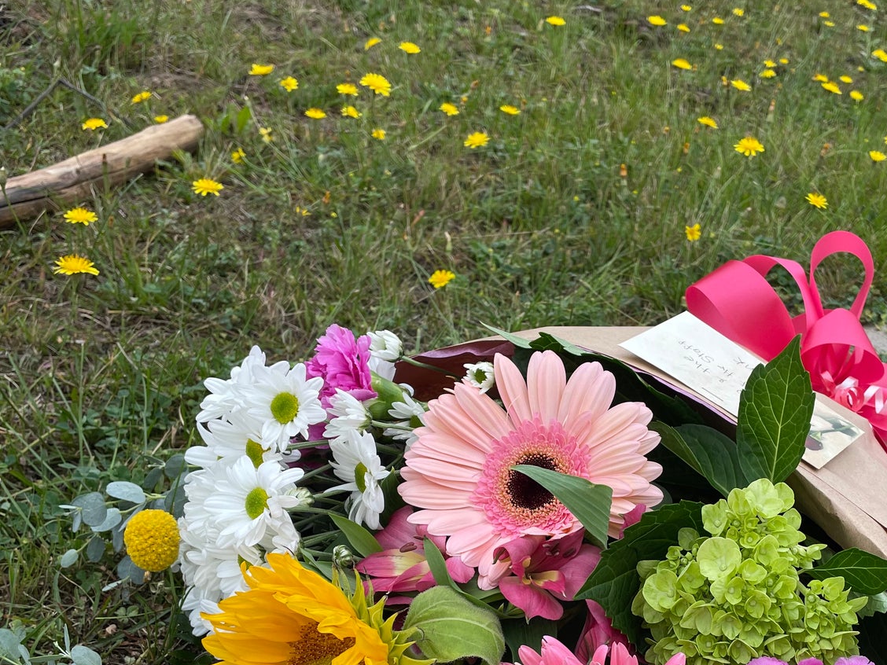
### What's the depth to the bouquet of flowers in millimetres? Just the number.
495

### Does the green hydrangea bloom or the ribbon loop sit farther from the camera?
ribbon loop

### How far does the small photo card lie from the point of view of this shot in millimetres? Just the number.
608

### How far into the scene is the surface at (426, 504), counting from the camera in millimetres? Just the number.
529

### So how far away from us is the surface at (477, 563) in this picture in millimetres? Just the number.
513

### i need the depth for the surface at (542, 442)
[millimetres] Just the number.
537

